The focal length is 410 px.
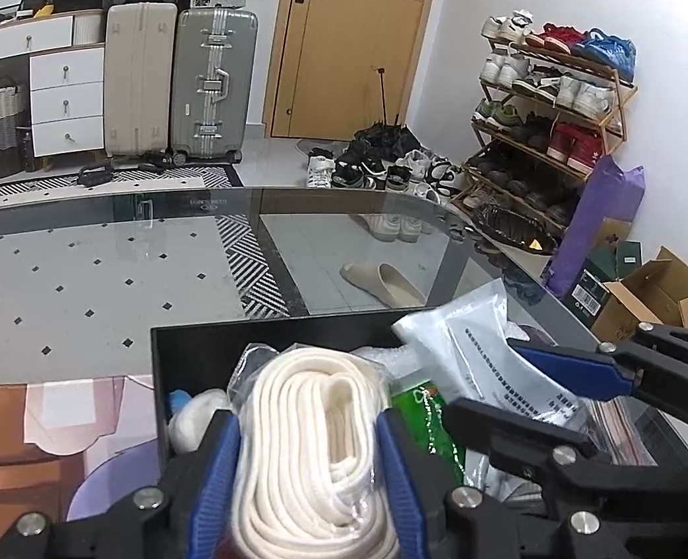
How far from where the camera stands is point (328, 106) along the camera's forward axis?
2.33 m

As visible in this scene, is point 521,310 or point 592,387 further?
point 521,310

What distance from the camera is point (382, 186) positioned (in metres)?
1.83

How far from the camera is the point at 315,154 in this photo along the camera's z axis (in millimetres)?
1820

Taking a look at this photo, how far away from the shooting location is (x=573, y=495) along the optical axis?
3.31 inches

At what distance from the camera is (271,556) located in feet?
0.26

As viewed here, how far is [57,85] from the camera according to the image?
1.27 metres

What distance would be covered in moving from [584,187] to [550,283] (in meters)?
0.41

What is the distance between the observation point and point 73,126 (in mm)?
1405

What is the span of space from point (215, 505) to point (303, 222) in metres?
0.43

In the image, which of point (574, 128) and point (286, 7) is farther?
point (286, 7)

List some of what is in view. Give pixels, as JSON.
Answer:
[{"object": "black box", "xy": [246, 339]}, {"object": "plain white wall", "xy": [663, 1]}, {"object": "dark-rimmed glass tabletop", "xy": [100, 286]}]

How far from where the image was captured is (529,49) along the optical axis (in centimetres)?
136.4

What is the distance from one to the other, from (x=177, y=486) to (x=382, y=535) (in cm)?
5.6

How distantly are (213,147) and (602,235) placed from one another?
163.3 centimetres

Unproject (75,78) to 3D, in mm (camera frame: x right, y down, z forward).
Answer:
(-1099, -888, 1292)

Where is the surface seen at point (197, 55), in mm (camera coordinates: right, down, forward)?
(-590, -967, 1459)
